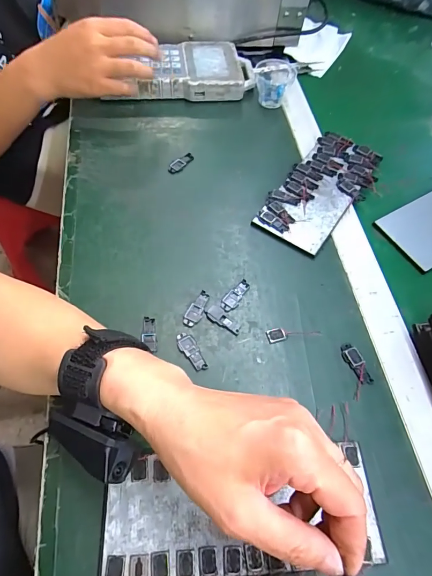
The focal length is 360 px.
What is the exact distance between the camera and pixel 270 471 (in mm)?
177

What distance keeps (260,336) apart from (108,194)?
24.3cm

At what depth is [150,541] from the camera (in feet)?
0.838

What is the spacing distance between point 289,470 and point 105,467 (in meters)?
0.124

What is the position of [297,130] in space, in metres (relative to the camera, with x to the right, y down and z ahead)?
(0.113, -0.219, 0.494)

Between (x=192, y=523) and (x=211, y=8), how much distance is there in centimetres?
64.0

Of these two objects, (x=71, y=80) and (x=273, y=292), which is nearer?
(x=273, y=292)

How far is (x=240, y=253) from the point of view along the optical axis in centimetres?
39.1

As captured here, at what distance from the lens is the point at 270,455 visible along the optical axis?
176mm

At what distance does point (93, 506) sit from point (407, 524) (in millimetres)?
241

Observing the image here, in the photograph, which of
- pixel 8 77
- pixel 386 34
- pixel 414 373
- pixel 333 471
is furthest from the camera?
pixel 386 34

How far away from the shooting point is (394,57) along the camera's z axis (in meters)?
0.749

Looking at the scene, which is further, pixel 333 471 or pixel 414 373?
pixel 414 373

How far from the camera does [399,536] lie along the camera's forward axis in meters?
0.269

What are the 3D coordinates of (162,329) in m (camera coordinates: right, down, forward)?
(-0.051, 0.039, 0.339)

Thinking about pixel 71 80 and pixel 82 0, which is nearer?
pixel 71 80

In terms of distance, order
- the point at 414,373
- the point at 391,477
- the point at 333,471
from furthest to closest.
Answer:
the point at 414,373 > the point at 391,477 > the point at 333,471

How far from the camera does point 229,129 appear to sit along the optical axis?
49.1 centimetres

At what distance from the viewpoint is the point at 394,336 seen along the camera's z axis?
35.3cm

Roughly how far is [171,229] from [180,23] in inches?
14.08

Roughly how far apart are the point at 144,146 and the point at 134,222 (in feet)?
0.411

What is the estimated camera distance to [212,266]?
0.380 m

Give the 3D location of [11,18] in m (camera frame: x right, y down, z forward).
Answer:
(-0.323, -0.425, 0.562)
